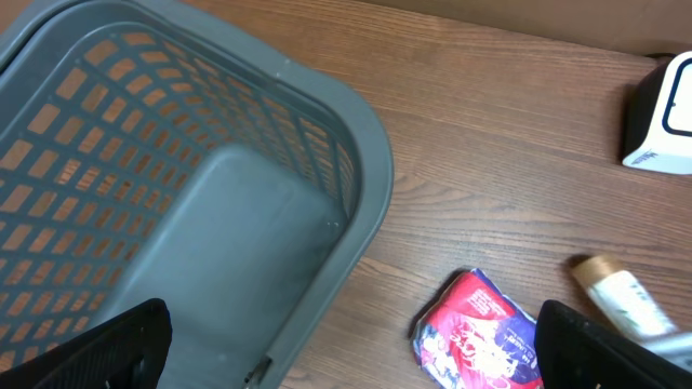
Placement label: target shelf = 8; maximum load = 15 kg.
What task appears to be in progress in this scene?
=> Possibly placing items into a basket.
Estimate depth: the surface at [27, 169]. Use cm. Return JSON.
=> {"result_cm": 29.7}
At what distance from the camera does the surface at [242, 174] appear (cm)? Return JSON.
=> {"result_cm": 48.7}
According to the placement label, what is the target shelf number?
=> The target shelf number is 8.
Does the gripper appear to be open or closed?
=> It appears open.
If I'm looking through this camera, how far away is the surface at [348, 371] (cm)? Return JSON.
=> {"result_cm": 44.4}
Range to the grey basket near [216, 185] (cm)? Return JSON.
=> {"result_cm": 48.6}
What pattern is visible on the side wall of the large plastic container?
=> The side wall has a grid of small rectangular openings.
